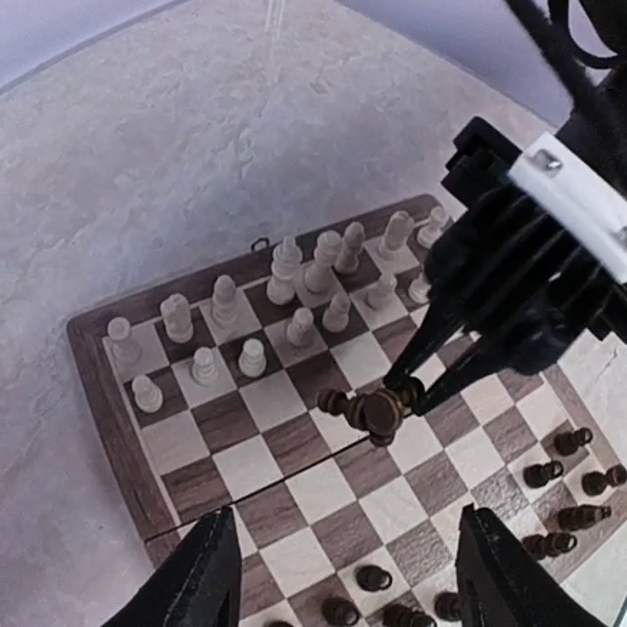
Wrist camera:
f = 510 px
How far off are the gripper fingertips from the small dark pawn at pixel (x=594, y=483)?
10.2in
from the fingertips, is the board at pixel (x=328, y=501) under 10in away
Yes
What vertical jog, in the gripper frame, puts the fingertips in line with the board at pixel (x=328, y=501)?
5.3in down
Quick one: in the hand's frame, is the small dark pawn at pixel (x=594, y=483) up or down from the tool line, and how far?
6.0in down
